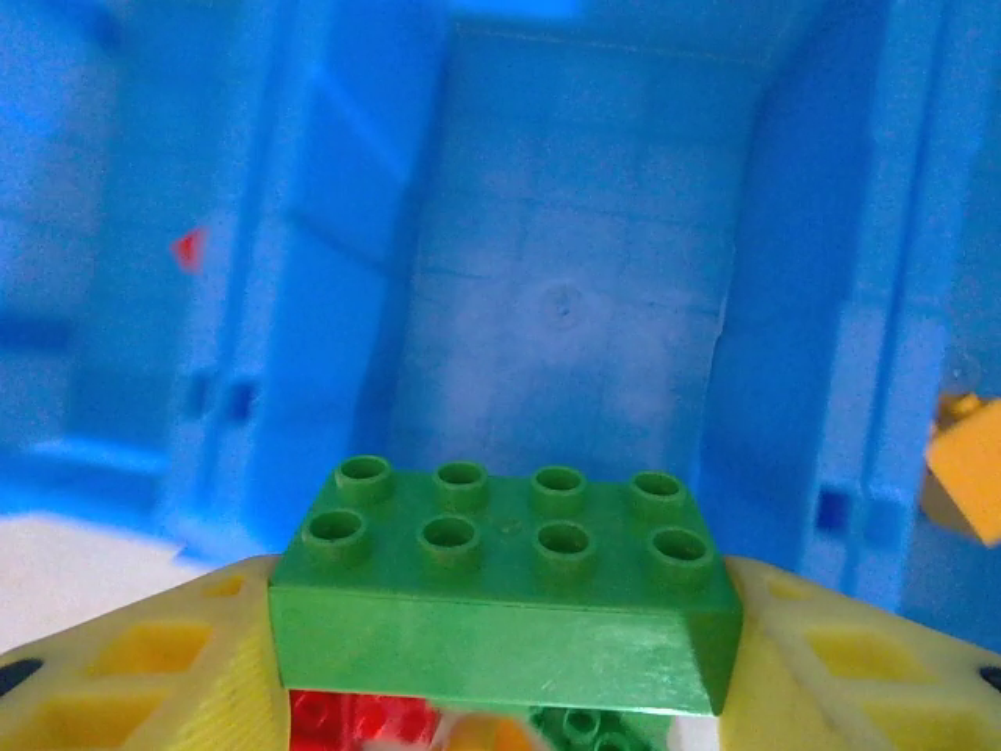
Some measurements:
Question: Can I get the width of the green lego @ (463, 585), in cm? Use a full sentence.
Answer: To fit around the green lego @ (463, 585), the fingers should spread 3 centimeters.

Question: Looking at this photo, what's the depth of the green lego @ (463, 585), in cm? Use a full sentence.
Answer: Relative to the camera, the green lego @ (463, 585) sits at a depth of 8 centimeters.

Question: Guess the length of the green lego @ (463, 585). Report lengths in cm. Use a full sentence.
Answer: At its longest, the green lego @ (463, 585) measures roughly 6 centimeters.

